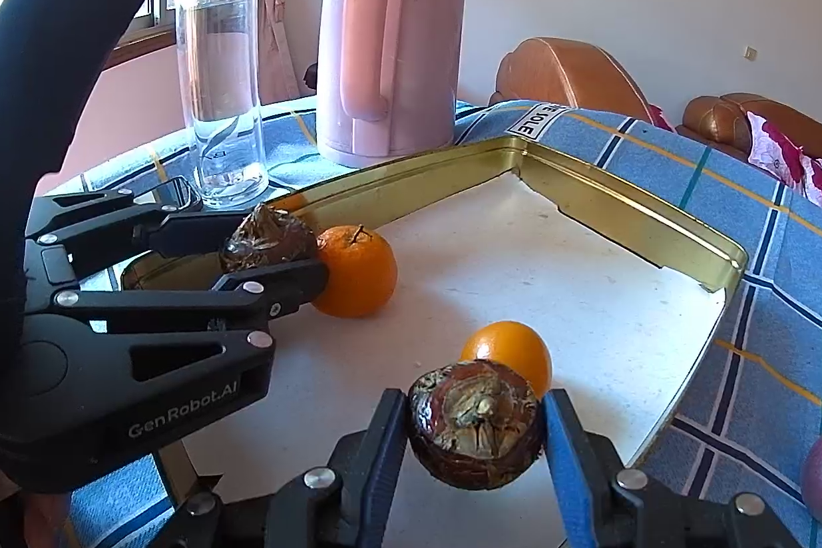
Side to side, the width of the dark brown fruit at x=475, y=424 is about 37 mm.
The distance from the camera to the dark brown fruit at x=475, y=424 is 101 mm.
